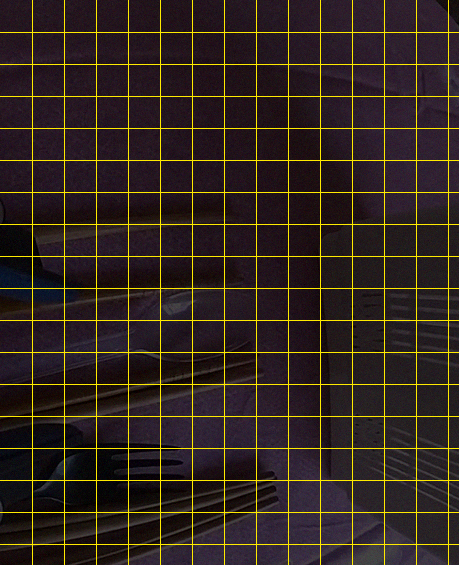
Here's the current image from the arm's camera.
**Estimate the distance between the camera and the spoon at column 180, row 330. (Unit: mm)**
164

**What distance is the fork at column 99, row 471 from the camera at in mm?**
144

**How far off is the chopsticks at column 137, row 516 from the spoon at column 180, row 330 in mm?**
81

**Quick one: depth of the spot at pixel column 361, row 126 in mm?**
217

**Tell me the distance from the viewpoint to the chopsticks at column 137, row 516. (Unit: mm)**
148

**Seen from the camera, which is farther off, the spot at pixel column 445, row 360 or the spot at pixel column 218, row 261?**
spot at pixel column 218, row 261

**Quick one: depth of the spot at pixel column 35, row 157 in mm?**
142

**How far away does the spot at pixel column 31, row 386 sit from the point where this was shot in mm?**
137

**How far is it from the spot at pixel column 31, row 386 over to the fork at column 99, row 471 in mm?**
44

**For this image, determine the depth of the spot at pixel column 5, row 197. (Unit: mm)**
136

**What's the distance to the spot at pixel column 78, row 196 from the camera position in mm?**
149

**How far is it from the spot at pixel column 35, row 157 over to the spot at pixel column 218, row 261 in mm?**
85

